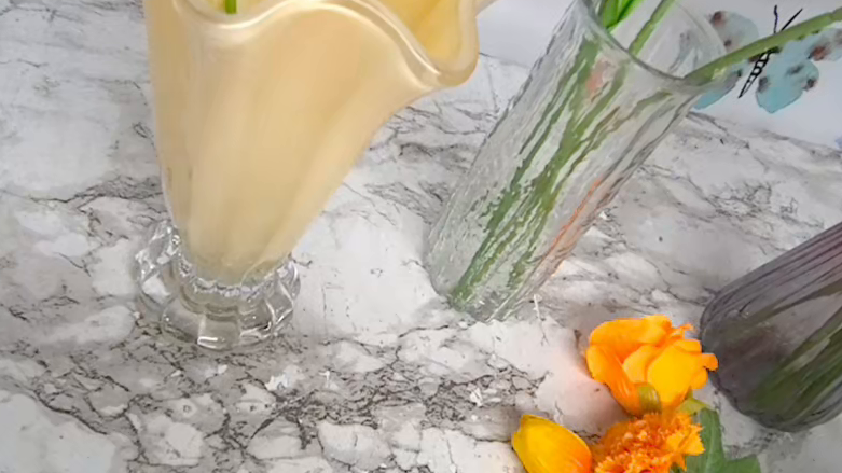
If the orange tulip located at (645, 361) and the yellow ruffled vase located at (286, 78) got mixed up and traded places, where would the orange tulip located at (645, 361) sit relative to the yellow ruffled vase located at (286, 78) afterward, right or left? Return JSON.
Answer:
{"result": "left"}
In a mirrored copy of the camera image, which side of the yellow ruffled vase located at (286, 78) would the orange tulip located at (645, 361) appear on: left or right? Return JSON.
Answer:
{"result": "left"}
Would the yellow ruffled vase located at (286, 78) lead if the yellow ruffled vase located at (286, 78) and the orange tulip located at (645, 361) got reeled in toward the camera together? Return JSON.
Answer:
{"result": "yes"}
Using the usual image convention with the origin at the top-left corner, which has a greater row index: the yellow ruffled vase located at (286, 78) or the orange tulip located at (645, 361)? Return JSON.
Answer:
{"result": "the orange tulip"}
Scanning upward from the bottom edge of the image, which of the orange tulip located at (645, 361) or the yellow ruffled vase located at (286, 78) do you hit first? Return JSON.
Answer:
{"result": "the orange tulip"}
